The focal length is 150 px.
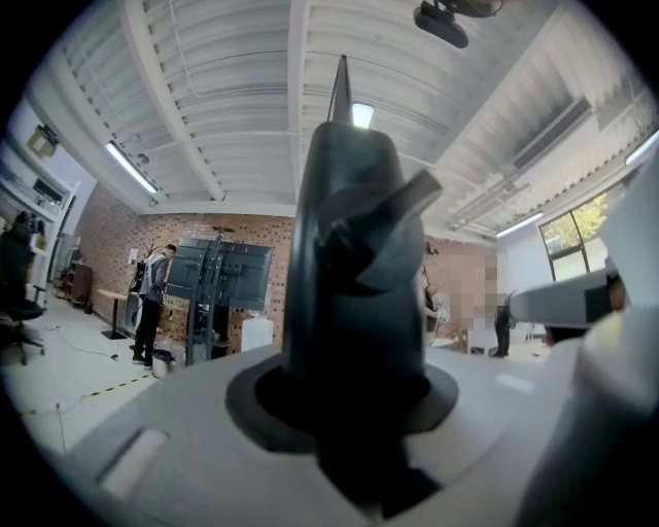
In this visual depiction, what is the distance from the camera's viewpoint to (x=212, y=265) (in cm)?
116.0

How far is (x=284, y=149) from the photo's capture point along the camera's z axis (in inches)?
57.79

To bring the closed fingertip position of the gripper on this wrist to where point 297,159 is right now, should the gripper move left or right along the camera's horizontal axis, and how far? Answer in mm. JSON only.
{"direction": "left", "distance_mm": 409}

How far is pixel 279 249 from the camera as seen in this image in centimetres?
199.1

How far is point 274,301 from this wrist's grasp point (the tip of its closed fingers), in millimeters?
1905

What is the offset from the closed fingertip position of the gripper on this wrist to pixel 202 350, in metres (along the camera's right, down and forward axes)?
(-1.178, 0.725, 0.911)

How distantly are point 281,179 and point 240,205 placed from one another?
2.504ft

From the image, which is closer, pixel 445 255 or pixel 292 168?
pixel 292 168

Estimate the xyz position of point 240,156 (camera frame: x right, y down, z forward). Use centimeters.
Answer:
(-113.3, -128.3, 149.1)

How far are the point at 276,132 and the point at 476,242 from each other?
12.972 ft

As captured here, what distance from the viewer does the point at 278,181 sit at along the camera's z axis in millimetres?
1962

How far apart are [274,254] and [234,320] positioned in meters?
0.980

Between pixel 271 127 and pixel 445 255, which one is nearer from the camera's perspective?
pixel 271 127

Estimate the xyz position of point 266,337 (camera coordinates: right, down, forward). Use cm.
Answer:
(-67.9, 74.1, 138.9)

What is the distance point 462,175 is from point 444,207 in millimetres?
742

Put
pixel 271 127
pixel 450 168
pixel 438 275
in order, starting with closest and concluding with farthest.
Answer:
1. pixel 271 127
2. pixel 450 168
3. pixel 438 275

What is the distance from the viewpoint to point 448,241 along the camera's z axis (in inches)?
97.98

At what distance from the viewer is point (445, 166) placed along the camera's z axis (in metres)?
1.478

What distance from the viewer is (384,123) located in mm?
1129

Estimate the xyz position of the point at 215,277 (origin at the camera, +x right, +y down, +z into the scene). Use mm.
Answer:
(-1000, 122, 1122)

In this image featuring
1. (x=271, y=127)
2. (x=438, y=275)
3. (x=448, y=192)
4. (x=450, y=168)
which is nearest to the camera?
(x=271, y=127)

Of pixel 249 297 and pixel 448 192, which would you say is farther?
pixel 448 192

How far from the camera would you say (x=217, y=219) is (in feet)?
6.401

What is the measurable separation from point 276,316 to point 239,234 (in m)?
1.238

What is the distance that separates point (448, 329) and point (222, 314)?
10.676ft

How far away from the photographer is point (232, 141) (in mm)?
1269

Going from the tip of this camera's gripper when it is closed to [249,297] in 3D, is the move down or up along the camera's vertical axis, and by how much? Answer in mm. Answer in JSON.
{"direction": "down", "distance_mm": 250}
